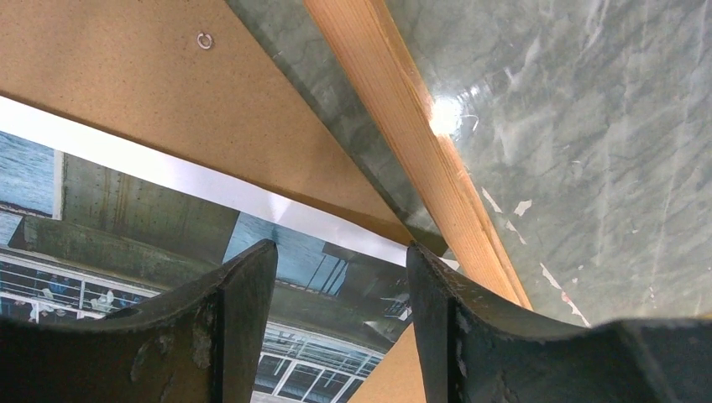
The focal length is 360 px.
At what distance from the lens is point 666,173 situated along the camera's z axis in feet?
0.501

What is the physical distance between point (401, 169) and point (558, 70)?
0.065 meters

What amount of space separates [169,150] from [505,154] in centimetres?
12.8

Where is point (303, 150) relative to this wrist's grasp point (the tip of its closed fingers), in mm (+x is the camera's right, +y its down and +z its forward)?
(-13, -37, -15)

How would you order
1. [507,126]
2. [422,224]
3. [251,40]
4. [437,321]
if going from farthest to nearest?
[422,224] > [507,126] > [251,40] > [437,321]

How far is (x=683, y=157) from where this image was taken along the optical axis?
0.149 meters

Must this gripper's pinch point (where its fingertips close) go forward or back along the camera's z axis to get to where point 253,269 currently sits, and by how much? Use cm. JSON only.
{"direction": "back", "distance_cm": 3.5}

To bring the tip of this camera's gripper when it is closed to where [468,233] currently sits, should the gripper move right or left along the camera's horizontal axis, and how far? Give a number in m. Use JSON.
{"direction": "right", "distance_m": 0.056}

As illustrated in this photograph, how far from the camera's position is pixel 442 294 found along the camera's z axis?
90 mm

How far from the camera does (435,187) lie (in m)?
0.146

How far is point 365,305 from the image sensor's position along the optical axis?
7.02 inches

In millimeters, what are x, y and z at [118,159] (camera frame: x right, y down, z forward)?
(-86, -16, 131)

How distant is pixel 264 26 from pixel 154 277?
119 mm

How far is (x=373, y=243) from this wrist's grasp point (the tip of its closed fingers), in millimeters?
16

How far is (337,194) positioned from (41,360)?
109mm

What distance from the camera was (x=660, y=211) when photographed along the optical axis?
0.535 feet

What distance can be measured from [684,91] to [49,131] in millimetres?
230

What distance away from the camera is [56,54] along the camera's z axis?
0.113 m

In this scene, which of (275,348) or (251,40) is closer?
(251,40)

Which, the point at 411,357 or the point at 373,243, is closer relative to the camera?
the point at 373,243

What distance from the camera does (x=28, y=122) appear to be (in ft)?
0.401

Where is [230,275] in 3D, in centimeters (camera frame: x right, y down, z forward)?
(-3.5, 2.0, 10.0)

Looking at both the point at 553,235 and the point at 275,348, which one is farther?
the point at 275,348

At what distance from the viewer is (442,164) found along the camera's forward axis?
141 mm

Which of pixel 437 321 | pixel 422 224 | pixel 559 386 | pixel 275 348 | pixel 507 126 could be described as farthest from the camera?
pixel 275 348

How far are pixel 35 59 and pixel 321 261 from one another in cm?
12.1

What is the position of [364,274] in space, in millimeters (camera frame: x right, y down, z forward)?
(5, 32, 167)
